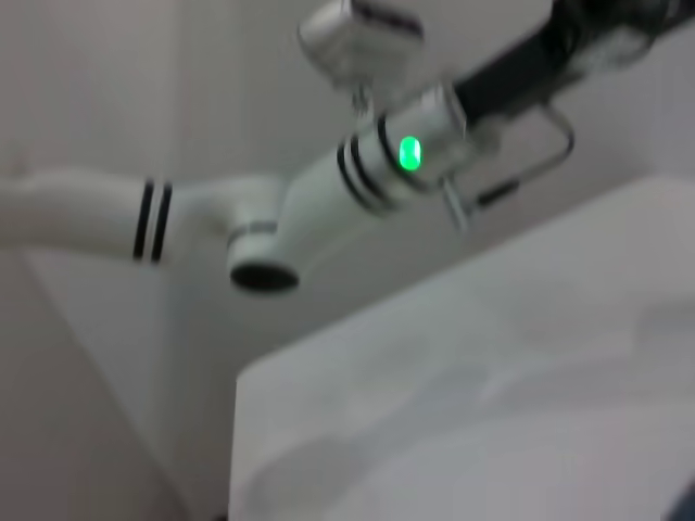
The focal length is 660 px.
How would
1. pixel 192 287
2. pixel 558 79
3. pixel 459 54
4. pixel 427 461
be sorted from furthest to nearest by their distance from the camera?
pixel 192 287
pixel 459 54
pixel 427 461
pixel 558 79

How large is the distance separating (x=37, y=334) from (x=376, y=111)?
1.166 meters

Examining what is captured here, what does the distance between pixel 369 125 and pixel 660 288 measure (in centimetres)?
30.8

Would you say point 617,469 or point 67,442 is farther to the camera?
point 67,442

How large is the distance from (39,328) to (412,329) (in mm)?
951

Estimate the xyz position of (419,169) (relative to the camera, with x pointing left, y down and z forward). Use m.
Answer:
(-0.036, -0.050, 0.359)

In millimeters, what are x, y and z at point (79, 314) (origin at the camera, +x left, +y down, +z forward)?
(570, 109, 1375)

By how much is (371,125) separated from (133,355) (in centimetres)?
117.6

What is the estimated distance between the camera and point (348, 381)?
0.647 meters

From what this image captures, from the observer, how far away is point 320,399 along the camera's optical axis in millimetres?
635

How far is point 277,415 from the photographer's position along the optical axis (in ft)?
2.121

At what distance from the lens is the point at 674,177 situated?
0.771 metres

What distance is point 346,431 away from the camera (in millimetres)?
553

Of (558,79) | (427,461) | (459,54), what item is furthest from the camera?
(459,54)

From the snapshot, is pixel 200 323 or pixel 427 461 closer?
pixel 427 461

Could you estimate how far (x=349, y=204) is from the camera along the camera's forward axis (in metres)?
0.385

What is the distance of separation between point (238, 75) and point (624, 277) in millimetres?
715

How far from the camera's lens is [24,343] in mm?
1303

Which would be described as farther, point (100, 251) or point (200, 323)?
point (200, 323)

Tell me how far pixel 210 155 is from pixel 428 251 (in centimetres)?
42.0

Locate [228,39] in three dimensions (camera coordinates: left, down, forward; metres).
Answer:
(0.199, -0.352, 1.046)

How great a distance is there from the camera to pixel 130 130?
1.097m

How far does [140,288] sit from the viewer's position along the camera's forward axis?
4.383ft
